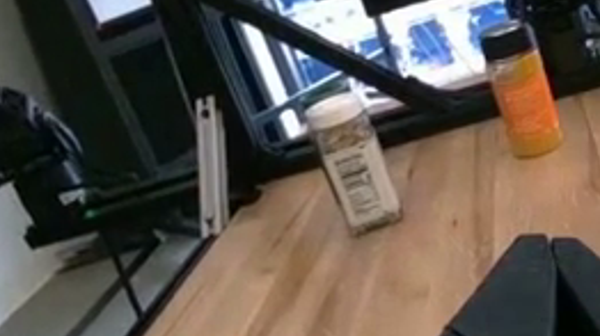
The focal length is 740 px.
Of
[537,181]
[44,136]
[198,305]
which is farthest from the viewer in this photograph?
[44,136]

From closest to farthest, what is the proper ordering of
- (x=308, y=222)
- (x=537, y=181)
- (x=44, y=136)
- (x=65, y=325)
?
(x=537, y=181)
(x=308, y=222)
(x=44, y=136)
(x=65, y=325)

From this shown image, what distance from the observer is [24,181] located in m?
0.915

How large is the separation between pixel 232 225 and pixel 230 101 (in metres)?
0.136

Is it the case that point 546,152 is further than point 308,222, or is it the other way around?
point 308,222

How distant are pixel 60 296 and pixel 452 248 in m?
2.784

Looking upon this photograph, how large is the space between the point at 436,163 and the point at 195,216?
0.302 metres

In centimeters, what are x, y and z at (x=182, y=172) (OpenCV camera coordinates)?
(-12.5, 0.4, 88.9)

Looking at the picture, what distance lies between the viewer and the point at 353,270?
559 mm

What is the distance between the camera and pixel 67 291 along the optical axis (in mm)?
3124

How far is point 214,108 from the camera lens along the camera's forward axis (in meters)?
0.810

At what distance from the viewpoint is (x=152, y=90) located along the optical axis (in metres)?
2.778

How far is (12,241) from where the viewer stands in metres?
3.115

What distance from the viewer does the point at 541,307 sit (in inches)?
3.03

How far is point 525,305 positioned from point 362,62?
2.302 ft

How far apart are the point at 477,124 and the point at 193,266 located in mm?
302

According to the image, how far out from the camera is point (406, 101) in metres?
0.773

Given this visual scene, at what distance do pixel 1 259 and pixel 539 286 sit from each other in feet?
10.471

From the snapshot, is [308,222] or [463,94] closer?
[308,222]

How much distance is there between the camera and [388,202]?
1.969ft

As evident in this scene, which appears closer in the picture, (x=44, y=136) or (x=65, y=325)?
(x=44, y=136)

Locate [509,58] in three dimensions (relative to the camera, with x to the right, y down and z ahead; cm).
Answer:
(17.1, -9.0, 58.8)

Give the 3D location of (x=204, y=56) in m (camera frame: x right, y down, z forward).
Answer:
(-0.091, -0.115, 0.795)
